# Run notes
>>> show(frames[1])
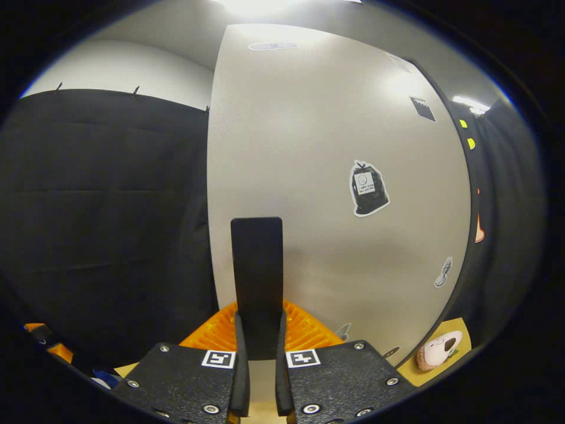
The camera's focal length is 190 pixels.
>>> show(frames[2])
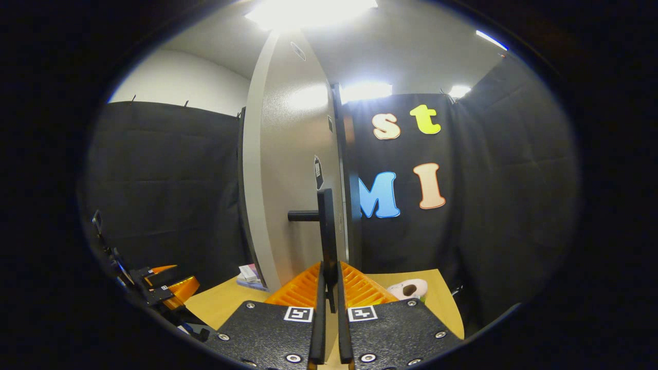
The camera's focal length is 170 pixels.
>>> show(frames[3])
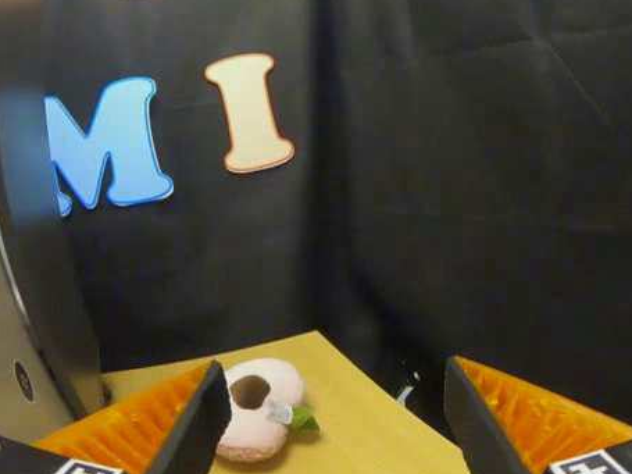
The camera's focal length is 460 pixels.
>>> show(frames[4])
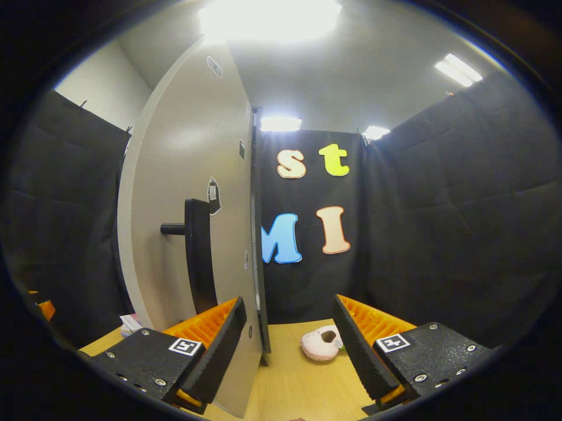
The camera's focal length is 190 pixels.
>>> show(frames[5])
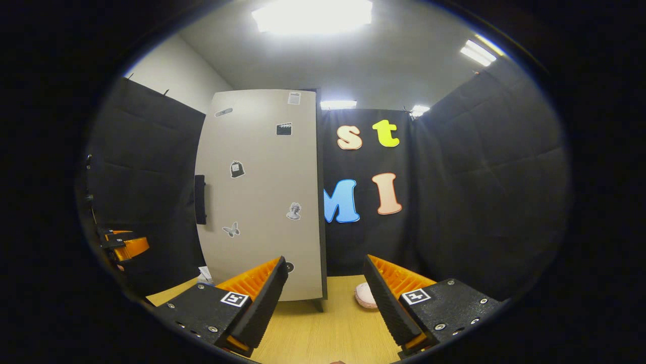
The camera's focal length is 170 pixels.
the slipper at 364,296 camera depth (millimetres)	484
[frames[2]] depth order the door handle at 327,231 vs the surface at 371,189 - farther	surface at 371,189
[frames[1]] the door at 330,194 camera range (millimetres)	182
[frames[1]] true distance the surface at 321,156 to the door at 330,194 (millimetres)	46
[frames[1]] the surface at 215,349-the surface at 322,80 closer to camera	surface at 215,349
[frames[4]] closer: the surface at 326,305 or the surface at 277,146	surface at 326,305
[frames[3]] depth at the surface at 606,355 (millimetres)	613
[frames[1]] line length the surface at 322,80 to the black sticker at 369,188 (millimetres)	162
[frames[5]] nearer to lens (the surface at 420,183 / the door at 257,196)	door at 257,196
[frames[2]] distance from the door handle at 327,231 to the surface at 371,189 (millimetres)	892
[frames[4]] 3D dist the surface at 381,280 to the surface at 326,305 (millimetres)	342
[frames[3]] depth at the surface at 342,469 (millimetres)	548
